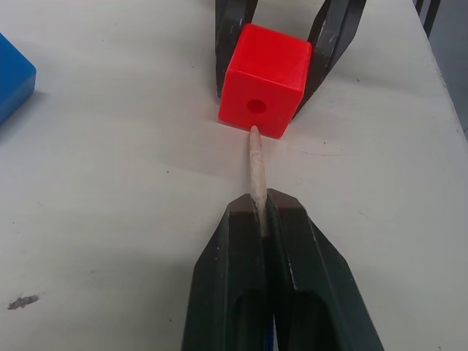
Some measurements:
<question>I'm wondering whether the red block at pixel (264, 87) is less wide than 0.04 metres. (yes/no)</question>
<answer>yes</answer>
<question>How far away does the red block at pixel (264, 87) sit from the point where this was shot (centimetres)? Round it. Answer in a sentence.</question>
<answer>From the lens, the red block at pixel (264, 87) is about 10 centimetres away.</answer>
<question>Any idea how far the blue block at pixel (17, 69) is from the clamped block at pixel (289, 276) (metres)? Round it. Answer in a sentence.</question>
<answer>In the real scene, the blue block at pixel (17, 69) and the clamped block at pixel (289, 276) are separated by 0.11 metres, point to point.</answer>
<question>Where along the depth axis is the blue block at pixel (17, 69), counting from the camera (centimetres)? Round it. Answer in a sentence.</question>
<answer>The camera is separated from the blue block at pixel (17, 69) by 10 centimetres.</answer>
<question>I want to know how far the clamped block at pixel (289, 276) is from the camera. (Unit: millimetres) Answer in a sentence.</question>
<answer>The estimated depth of the clamped block at pixel (289, 276) from the camera is 60 millimetres.</answer>
